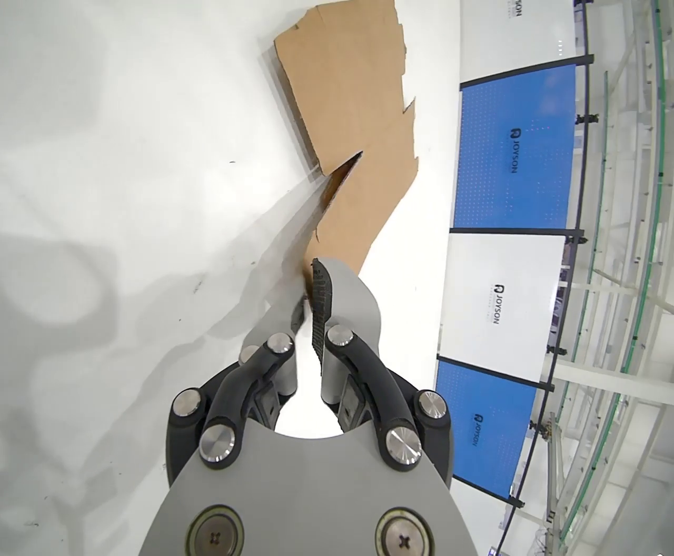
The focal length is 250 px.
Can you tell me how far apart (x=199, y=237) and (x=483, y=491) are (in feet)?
13.37

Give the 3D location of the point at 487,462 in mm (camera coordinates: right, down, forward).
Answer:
(1840, 2146, 2622)

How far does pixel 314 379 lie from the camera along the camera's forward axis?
0.609 ft

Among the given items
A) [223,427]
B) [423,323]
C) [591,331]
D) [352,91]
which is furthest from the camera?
[591,331]

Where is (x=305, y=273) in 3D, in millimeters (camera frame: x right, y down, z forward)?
(-12, 4, 165)

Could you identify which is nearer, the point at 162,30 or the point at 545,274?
the point at 162,30

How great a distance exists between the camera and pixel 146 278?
97mm

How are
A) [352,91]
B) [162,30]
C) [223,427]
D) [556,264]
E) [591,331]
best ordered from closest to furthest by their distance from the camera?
[223,427] < [162,30] < [352,91] < [556,264] < [591,331]

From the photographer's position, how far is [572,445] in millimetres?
3322

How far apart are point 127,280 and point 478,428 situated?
361.9 centimetres

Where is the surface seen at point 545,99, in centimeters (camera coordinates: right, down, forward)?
(190.7, -142.9, 196.8)

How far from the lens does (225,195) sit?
0.386 feet

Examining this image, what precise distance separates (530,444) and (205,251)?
3.68 m

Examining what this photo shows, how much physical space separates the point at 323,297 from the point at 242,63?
11.6cm

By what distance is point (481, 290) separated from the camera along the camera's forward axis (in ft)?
8.28

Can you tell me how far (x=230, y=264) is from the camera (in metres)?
0.12

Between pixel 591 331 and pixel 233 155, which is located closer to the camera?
pixel 233 155

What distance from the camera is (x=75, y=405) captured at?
83 mm

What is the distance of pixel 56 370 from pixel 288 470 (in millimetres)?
83

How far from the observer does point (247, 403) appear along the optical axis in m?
0.07

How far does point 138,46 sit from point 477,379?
11.117ft

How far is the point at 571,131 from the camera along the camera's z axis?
187.6 cm

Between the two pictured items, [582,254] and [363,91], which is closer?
[363,91]
